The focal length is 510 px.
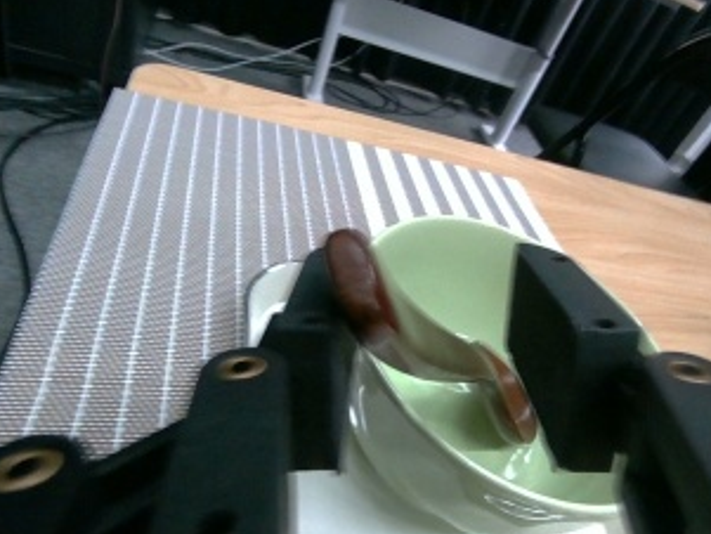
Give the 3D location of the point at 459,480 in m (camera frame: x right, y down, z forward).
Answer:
(0.027, 0.056, 0.131)

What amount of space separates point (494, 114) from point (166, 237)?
224.6 cm

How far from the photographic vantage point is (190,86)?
0.37 m

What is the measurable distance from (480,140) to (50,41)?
1445 millimetres

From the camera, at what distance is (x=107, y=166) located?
0.28 metres

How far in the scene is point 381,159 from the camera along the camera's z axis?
38.0 cm

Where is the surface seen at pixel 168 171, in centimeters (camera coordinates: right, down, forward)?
(-10.3, -5.3, 29.1)

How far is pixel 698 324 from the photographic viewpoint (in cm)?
35.0

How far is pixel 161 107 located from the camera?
33.7cm

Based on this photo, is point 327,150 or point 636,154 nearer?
point 327,150

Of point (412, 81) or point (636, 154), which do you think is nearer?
point (636, 154)

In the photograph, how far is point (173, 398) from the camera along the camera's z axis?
19.2cm

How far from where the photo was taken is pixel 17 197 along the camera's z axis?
3.525 feet

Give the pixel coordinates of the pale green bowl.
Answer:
[442, 279]

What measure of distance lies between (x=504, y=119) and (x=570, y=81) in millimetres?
463

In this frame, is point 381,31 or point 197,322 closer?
point 197,322

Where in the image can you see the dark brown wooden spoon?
[419, 329]

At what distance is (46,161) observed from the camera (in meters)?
1.17

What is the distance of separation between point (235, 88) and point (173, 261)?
0.20 m
